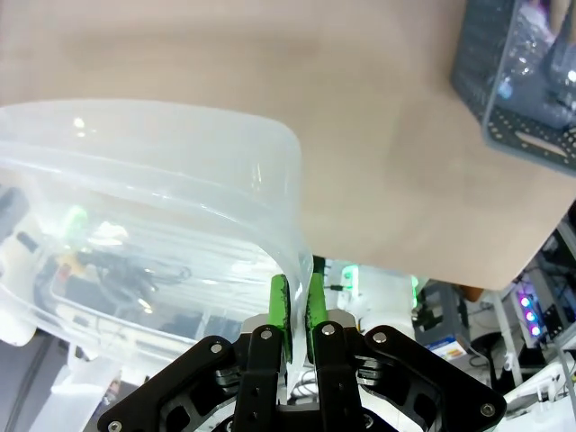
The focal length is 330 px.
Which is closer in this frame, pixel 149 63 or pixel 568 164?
pixel 568 164

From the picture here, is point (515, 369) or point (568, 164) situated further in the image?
point (515, 369)

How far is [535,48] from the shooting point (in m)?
0.264

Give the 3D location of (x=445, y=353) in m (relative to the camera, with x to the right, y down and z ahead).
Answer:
(0.837, 0.695, 1.500)

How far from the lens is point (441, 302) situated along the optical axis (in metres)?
1.663

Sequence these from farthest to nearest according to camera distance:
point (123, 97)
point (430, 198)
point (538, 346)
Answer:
point (538, 346), point (430, 198), point (123, 97)

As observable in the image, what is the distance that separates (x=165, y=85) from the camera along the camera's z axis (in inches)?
14.09

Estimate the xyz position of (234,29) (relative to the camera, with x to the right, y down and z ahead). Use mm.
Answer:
(-59, -210, 309)

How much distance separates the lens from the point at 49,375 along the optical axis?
86.05 inches

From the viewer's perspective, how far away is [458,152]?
374 mm

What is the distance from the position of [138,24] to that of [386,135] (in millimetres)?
329

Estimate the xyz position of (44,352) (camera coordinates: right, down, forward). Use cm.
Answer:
(-226.5, 120.6, 224.7)

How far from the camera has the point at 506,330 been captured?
1441 millimetres

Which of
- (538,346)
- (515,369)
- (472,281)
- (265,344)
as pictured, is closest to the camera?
(265,344)

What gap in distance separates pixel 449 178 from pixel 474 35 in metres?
0.201

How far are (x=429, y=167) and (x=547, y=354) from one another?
1.825 meters

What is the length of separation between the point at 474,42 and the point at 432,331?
164.4 centimetres

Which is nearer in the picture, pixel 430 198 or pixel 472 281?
pixel 430 198

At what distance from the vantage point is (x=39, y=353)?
2.209 m

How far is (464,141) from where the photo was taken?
0.362 m

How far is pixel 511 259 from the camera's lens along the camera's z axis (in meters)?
0.483

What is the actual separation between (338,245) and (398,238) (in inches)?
3.67
